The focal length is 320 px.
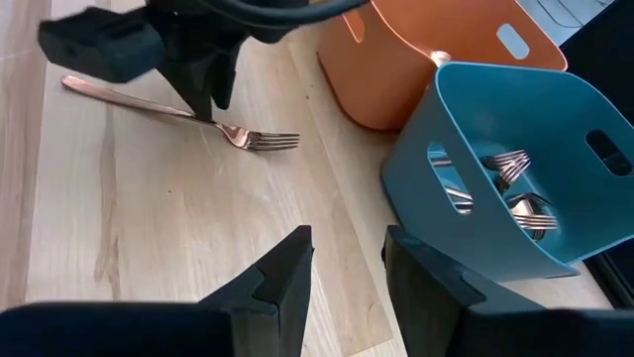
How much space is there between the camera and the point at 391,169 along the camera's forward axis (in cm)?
30.7

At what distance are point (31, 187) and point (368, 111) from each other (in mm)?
290

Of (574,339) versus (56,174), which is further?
(56,174)

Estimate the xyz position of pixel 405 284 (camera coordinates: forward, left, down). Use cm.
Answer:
(8.4, -2.3, 2.7)

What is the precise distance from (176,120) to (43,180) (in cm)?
10.6

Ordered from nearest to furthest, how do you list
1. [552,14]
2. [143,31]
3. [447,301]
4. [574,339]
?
[574,339] < [447,301] < [143,31] < [552,14]

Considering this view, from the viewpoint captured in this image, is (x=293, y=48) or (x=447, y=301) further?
(x=293, y=48)

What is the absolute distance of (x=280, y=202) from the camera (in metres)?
0.281

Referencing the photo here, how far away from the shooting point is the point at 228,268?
237 mm

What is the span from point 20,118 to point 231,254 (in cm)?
18.7

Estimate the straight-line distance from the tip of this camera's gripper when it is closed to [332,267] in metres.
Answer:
0.168

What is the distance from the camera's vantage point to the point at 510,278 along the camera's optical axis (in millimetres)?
237

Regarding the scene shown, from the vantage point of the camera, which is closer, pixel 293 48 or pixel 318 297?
pixel 318 297

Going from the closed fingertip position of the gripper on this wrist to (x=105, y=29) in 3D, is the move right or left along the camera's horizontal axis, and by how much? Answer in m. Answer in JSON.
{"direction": "left", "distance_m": 0.111}

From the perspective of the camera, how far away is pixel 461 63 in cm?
27.9

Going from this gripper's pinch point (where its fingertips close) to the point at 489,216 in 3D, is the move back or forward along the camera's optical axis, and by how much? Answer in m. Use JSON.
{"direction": "forward", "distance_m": 0.103}

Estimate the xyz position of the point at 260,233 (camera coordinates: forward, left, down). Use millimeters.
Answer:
(260, 47, 43)

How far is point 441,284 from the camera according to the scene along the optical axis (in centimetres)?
6.6

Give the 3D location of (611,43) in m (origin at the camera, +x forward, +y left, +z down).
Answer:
(1.134, -1.045, -0.489)

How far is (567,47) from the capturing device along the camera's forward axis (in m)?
1.276

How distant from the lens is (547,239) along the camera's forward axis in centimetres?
37.4

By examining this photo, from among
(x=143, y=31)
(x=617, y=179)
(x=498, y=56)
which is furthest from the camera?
(x=498, y=56)

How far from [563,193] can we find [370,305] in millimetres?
309

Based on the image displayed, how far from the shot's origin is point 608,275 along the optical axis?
371 mm

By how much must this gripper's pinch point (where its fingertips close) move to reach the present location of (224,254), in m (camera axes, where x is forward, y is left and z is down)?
(0.132, 0.081, 0.037)

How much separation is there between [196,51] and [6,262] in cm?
17.5

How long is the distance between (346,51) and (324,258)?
0.211 meters
